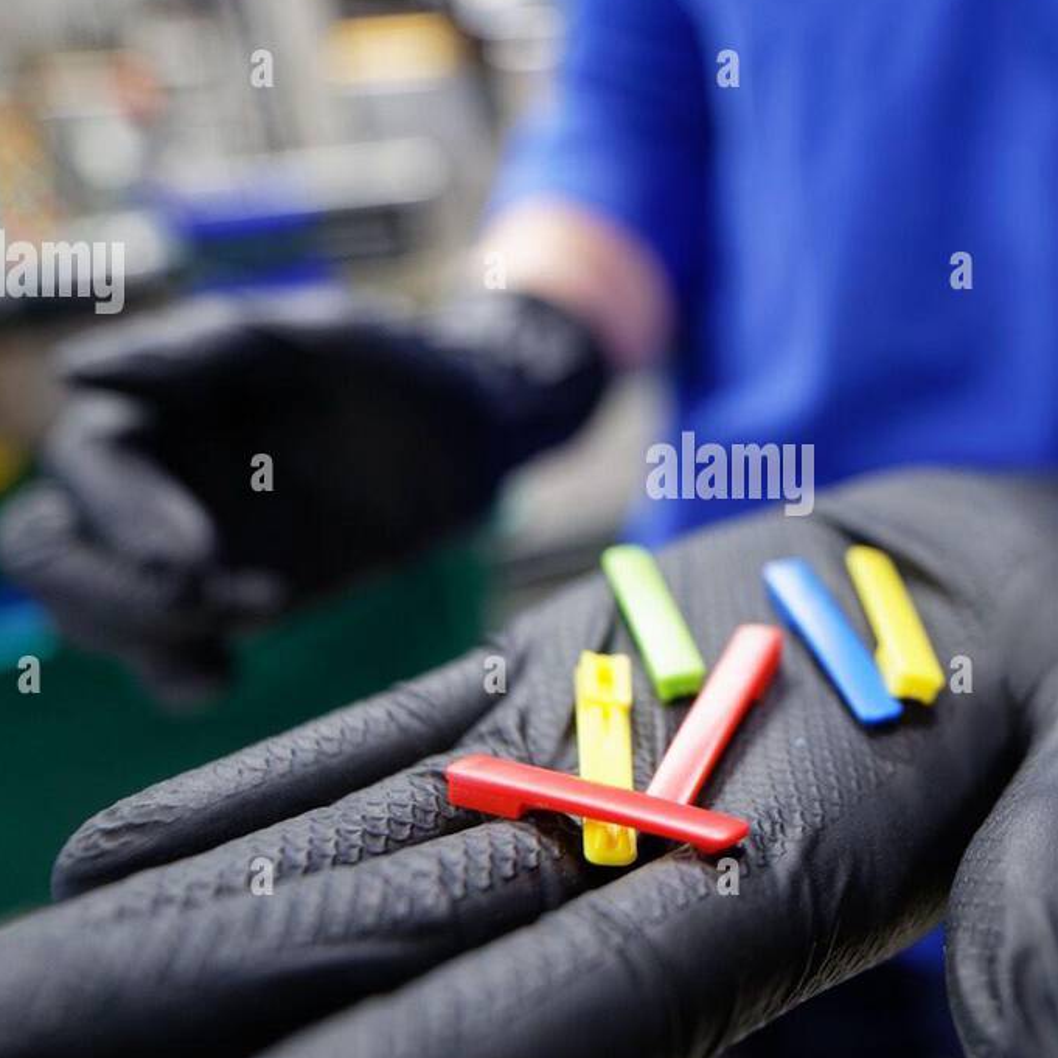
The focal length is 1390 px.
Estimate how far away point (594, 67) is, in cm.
44.7
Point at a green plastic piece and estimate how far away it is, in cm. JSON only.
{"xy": [654, 622], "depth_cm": 21.7}
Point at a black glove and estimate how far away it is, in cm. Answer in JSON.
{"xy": [327, 443], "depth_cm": 35.5}
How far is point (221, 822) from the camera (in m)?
0.16
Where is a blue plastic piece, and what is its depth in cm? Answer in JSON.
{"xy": [830, 637], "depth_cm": 21.8}
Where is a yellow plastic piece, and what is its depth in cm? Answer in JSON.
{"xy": [606, 751], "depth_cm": 19.8}
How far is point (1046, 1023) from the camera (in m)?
0.16
